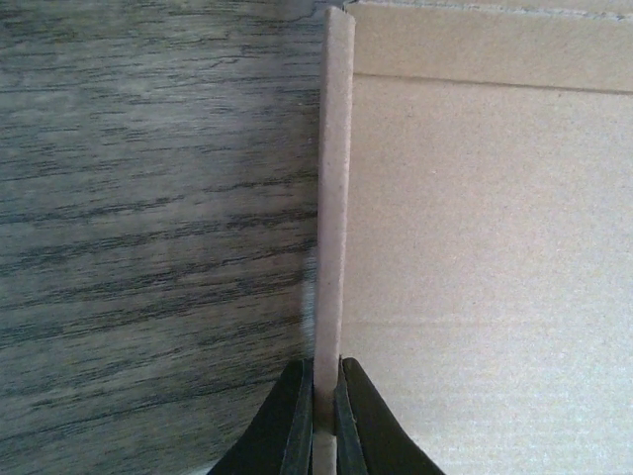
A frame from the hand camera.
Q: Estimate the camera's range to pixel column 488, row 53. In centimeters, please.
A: 11.3 cm
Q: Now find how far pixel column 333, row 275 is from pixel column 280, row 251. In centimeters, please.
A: 3.3 cm
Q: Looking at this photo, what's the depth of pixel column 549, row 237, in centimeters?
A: 11.8 cm
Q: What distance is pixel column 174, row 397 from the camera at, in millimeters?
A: 101 mm
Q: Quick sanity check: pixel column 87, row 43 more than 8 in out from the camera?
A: no
